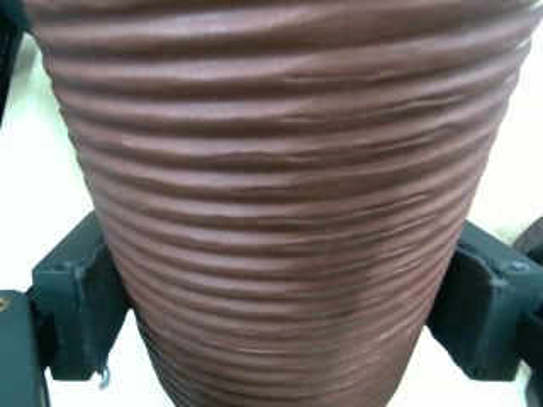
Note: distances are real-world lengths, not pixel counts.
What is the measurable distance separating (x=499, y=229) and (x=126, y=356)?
19.7 centimetres

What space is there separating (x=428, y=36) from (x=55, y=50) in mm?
46

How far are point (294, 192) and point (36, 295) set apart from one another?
53 millimetres

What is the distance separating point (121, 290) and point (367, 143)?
0.061 m

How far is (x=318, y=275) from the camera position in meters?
0.055

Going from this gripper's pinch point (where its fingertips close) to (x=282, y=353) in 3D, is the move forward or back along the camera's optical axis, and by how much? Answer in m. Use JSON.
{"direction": "back", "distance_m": 0.050}

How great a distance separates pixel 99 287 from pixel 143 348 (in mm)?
116

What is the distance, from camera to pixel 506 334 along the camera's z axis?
73 millimetres

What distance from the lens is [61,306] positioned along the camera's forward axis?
6.4 centimetres

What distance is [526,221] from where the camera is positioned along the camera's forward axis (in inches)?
7.99

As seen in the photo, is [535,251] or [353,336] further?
[535,251]

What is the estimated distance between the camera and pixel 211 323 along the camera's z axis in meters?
0.060

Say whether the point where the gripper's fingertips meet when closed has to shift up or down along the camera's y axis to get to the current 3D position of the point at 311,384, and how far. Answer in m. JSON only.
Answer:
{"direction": "down", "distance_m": 0.024}

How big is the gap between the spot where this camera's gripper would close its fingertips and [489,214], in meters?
0.150

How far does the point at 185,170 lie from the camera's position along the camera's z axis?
47 millimetres

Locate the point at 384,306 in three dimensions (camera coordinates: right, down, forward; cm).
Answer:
(1.9, 1.7, 6.4)

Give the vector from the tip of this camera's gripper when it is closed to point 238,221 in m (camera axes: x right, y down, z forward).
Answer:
(-0.002, -0.006, -0.063)

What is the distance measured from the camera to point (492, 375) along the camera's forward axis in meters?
0.076

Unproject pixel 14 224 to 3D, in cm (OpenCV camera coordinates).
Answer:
(-15.8, 1.3, 21.1)

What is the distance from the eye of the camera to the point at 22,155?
0.244 meters

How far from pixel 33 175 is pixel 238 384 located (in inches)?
9.13

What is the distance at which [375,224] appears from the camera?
0.053m

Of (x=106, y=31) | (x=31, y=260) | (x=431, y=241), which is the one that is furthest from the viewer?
(x=31, y=260)

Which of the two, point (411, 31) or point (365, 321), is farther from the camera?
point (365, 321)

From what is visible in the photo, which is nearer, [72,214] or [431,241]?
[431,241]

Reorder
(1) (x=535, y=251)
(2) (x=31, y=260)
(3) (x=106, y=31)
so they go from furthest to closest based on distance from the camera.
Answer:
(2) (x=31, y=260) > (1) (x=535, y=251) > (3) (x=106, y=31)

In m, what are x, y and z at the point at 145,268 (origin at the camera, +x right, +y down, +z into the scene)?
(-0.021, 0.011, 0.060)
